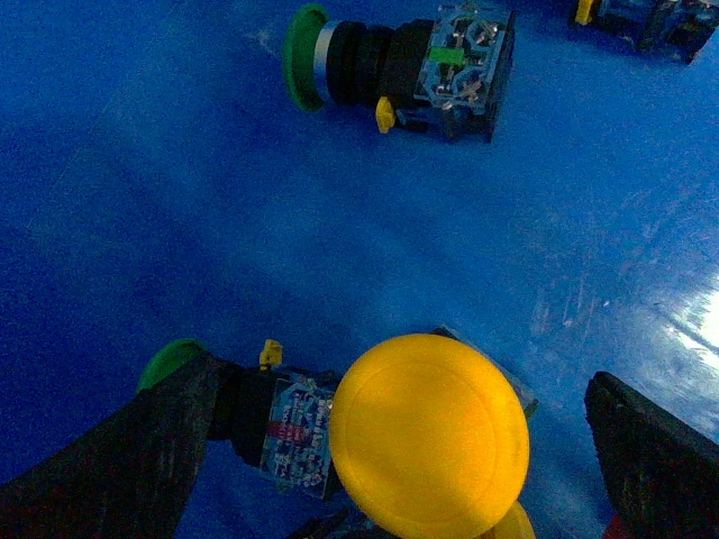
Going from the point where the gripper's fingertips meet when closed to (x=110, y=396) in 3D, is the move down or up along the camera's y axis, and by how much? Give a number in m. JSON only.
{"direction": "down", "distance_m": 0.033}

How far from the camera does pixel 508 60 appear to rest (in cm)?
14.9

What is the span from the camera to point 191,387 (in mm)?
87

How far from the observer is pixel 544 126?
0.508ft

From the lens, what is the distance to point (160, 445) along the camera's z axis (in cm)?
7.4

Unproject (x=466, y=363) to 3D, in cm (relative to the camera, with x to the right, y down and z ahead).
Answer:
(1.9, 1.6, 8.1)

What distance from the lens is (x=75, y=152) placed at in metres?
0.236

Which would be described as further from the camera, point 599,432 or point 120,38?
point 120,38

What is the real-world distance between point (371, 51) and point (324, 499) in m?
0.143

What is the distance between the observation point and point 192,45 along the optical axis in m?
0.219

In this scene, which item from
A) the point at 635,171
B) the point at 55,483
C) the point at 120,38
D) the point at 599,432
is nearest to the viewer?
the point at 55,483

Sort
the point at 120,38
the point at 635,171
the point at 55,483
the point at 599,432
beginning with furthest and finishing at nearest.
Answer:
1. the point at 120,38
2. the point at 635,171
3. the point at 599,432
4. the point at 55,483

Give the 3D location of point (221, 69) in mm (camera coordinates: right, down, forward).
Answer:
(-66, -98, 211)

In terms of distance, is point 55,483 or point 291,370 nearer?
point 55,483

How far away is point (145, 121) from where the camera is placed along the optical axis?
22.3cm

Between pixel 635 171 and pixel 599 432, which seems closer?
pixel 599 432

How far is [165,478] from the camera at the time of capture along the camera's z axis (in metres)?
0.075

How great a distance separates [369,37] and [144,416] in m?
0.132

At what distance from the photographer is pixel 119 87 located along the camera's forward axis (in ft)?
0.763

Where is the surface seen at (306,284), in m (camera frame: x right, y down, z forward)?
(-0.021, 0.004, 0.176)

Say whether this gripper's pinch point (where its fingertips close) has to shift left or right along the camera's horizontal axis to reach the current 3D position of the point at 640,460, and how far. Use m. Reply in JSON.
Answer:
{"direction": "right", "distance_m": 0.043}

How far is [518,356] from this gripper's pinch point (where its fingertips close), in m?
0.062

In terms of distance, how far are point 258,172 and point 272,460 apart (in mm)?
117

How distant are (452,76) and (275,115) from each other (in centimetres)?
8.6

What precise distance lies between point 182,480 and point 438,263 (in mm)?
107

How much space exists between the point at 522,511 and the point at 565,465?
0.020 metres

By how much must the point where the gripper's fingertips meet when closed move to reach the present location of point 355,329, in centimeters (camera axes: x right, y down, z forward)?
(-1.1, -0.1, 6.4)
